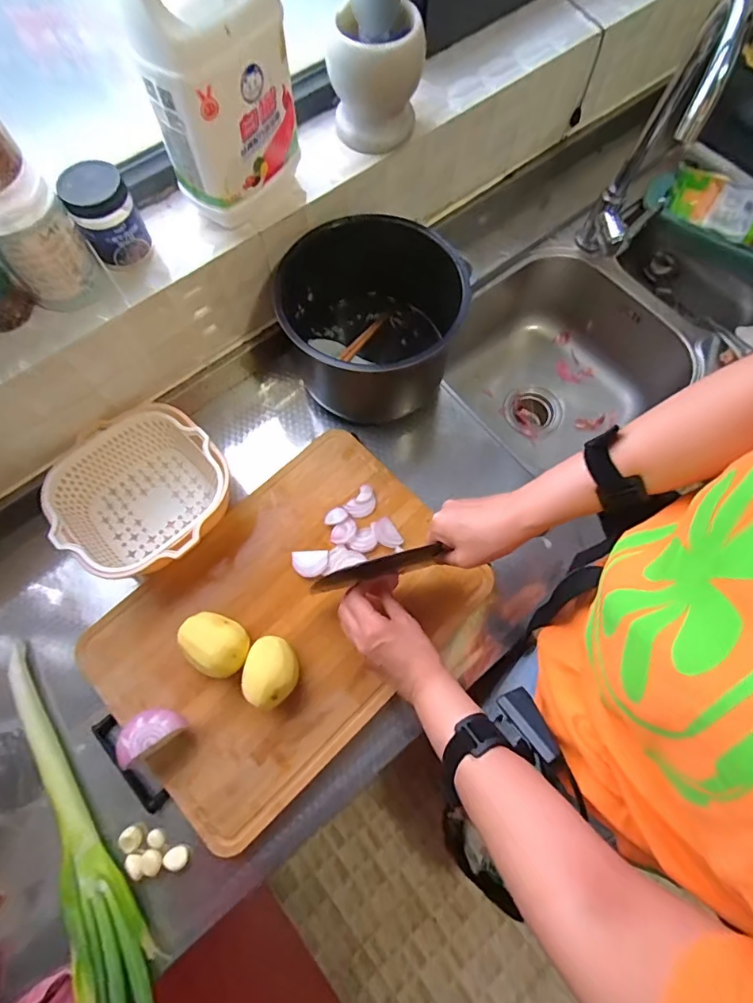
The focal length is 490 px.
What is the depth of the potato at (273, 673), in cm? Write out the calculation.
Opposite edges: (268, 635), (268, 710)
Real size ≈ 8.5 cm
Size in pixels = 710 - 635 = 75 px
Depth = focal length × real size / size in pixels = 490 × 8.5 / 75 = 55.5 cm
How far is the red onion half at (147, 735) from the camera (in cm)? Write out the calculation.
Opposite edges: (118, 764), (183, 718)
Real size ≈ 8.9 cm
Size in pixels = √((183 - 118)² + (764 - 718)²) = 80 px
Depth = focal length × real size / size in pixels = 490 × 8.9 / 80 = 54.5 cm
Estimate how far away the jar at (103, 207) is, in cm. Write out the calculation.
Opposite edges: (78, 162), (132, 265)
Real size ≈ 12.5 cm
Size in pixels = √((132 - 78)² + (265 - 162)²) = 116 px
Depth = focal length × real size / size in pixels = 490 × 12.5 / 116 = 52.8 cm
